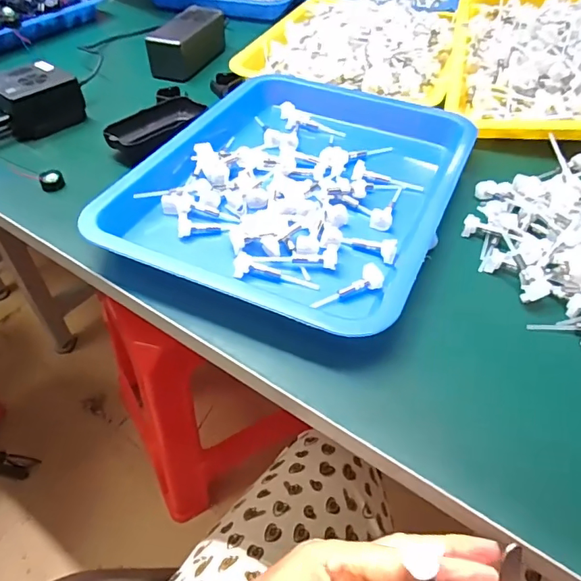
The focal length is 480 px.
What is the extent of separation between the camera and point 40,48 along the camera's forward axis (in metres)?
0.693

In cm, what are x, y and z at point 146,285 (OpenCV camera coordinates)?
(-11.1, -0.4, 37.5)

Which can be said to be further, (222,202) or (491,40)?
(491,40)

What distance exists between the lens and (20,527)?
3.158 feet

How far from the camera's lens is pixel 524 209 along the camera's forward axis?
0.425m

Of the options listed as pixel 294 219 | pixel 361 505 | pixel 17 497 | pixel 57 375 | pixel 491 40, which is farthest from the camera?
pixel 57 375

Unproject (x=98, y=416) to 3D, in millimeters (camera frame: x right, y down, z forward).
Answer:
(-440, 289, 1108)

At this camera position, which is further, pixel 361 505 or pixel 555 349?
pixel 361 505

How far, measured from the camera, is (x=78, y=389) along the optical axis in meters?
1.160

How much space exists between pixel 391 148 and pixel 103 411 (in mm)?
919

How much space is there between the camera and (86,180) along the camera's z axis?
0.486 metres

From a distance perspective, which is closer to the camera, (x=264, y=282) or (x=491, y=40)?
(x=264, y=282)

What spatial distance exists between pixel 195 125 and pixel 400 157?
0.210 meters

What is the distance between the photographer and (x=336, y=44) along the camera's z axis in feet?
1.981

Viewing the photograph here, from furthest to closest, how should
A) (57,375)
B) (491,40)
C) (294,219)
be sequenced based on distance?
(57,375) > (491,40) > (294,219)

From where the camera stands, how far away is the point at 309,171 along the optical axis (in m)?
0.458

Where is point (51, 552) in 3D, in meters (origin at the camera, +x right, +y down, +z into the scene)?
(-0.467, 0.513, 0.944)

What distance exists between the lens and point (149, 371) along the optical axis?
679 mm

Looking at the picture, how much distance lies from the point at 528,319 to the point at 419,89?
1.115 feet

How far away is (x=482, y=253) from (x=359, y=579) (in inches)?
10.75

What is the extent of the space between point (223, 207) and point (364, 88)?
0.841 feet

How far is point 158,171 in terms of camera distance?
1.466 ft

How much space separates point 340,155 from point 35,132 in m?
0.327
